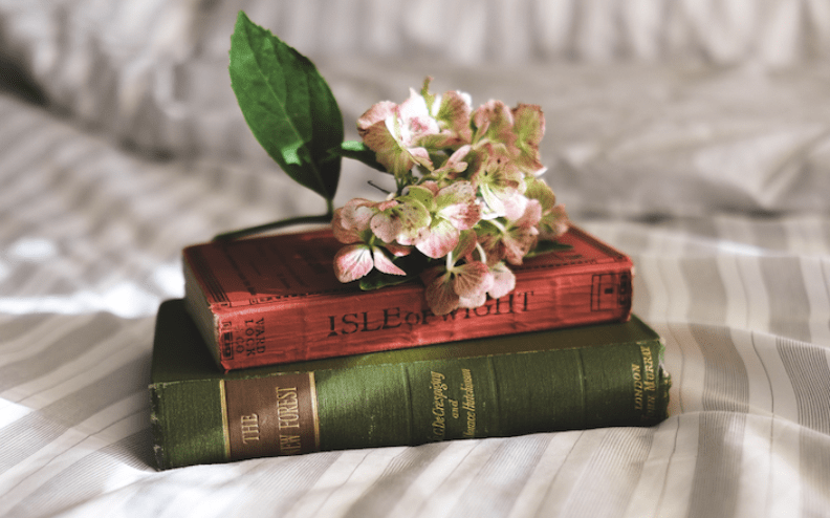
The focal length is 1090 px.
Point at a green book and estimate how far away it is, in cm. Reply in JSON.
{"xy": [401, 392], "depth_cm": 39.5}
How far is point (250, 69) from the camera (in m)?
0.42
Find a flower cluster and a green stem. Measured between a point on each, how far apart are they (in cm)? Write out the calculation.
Flower cluster: pixel (452, 197), depth ≈ 38.1 cm
Green stem: pixel (277, 224), depth ≈ 43.9 cm
Difference in the image plane ≈ 6.9 cm
Depth difference = 43.9 - 38.1 = 5.8 cm
Straight-line distance = √(difference in the image plane² + depth difference²) = √(6.9² + 5.8²) = 9.0 cm
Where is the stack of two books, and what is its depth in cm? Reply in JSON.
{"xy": [393, 353], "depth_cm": 40.2}
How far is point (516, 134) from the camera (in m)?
0.41
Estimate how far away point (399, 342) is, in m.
0.41
